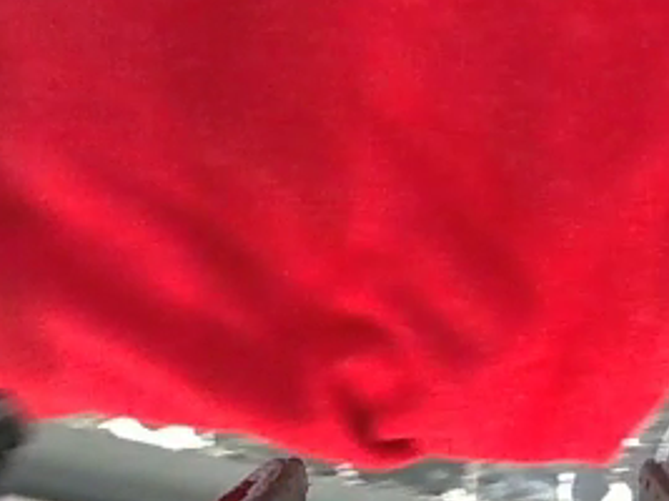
Input: Length of the straight line joining the spot at (144, 296) and the spot at (43, 144), in cm? A rough figure will do.
Output: 3 centimeters.
Input: For this image, determine the depth of the spot at (422, 427). Use cm. A rough figure will do.
Output: 18 centimeters.
Input: what is distance of the spot at (424, 229) to the camera
Use cm. A rough figure will do.
Output: 17 centimeters.
Input: In the actual world, the spot at (537, 71) is how far from the spot at (422, 58), in cm? A rough figure will do.
Output: 2 centimeters.
Input: Which has the larger distance to the camera, the spot at (43, 144) or the spot at (537, 71)?
Output: The spot at (43, 144).
